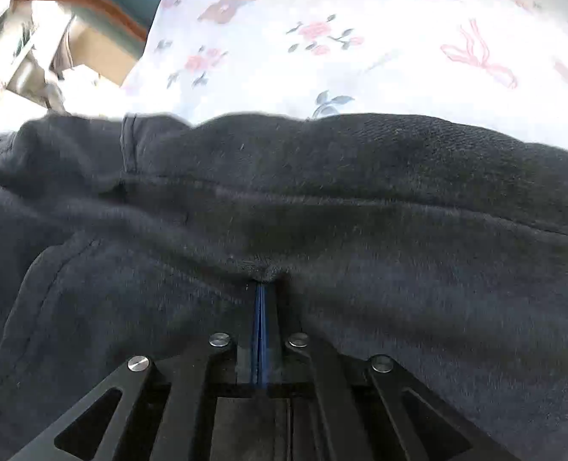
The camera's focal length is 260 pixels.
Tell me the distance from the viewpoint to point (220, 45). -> Around 0.180 metres
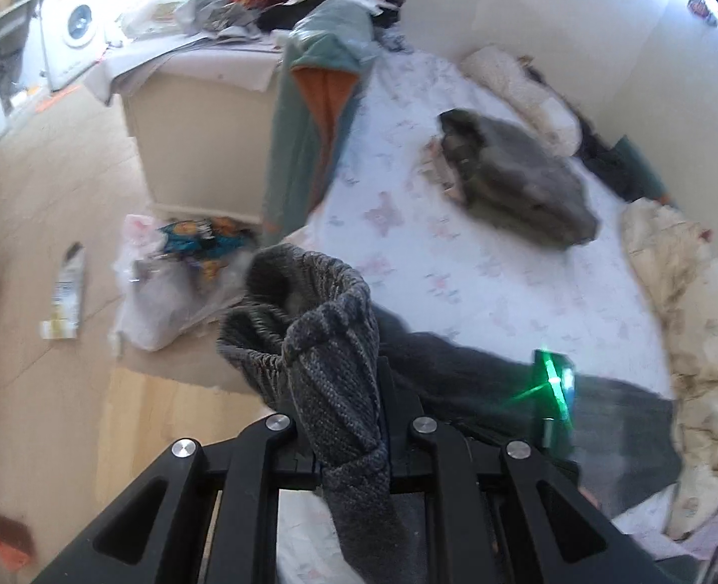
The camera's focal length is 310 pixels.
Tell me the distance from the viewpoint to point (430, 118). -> Around 0.591 metres
